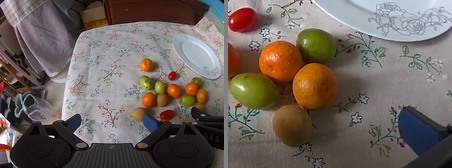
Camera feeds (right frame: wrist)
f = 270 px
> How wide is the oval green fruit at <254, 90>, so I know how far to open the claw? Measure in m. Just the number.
0.036
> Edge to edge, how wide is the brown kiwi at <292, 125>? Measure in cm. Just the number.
2.7
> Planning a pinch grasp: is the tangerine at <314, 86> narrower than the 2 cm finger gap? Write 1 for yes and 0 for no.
0
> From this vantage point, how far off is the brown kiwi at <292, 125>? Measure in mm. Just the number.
179
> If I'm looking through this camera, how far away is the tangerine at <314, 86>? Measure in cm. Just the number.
18.8
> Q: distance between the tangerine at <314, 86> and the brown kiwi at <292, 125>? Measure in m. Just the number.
0.031
